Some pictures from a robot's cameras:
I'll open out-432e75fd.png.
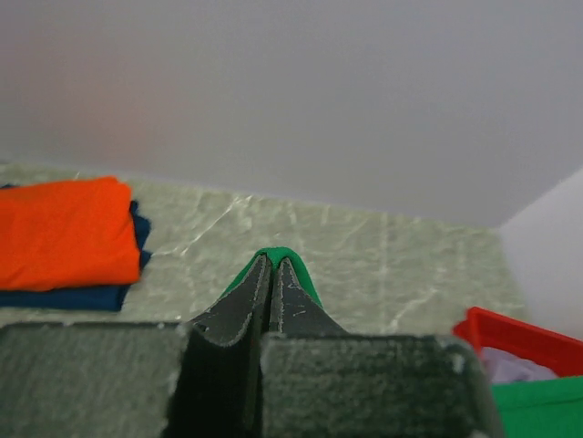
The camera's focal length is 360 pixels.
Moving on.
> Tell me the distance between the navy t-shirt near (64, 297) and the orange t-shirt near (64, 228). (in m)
0.102
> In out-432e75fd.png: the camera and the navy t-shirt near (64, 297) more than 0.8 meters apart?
no
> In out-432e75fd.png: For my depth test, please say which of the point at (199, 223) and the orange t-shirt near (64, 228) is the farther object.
point at (199, 223)
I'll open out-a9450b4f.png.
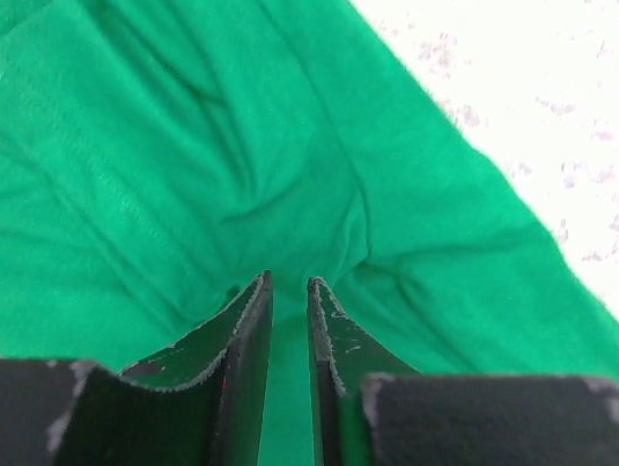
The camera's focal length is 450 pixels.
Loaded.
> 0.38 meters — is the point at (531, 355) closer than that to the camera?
yes
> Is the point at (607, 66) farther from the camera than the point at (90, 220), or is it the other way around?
point at (607, 66)
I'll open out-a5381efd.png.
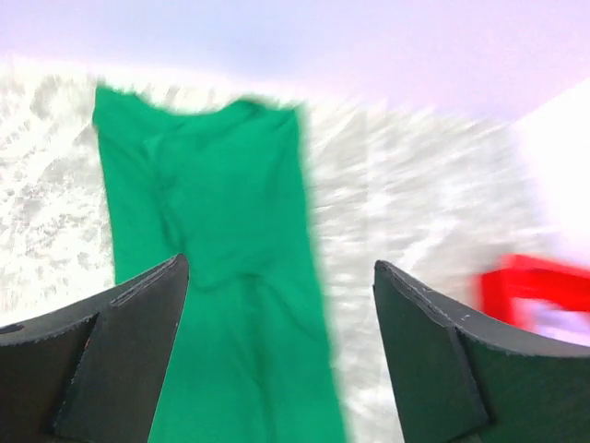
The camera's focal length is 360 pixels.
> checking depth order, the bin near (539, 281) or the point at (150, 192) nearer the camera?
point at (150, 192)
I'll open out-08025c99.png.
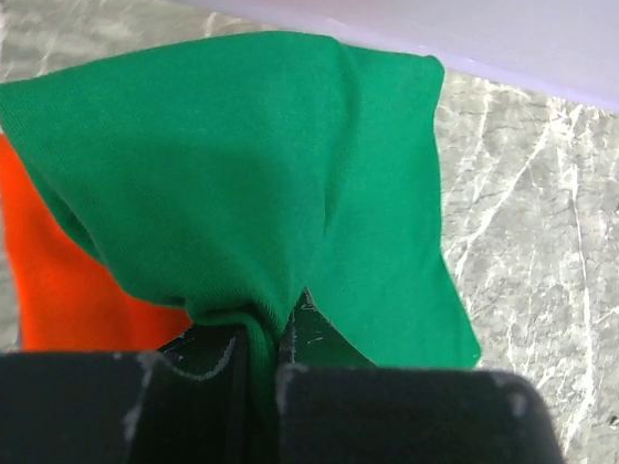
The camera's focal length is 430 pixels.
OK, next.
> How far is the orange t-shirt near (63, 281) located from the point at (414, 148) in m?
0.222
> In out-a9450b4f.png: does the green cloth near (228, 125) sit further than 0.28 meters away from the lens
no
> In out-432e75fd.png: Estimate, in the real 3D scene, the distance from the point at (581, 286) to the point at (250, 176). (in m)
0.739
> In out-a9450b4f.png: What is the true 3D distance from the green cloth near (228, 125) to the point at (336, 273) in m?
0.084
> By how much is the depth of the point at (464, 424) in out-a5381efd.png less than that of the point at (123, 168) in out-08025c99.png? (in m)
0.062
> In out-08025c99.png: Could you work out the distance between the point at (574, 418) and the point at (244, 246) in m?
0.390
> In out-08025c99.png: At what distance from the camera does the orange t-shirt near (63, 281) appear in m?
0.188
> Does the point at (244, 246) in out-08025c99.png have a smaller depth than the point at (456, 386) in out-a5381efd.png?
no
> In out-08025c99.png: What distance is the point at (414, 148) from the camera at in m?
0.292
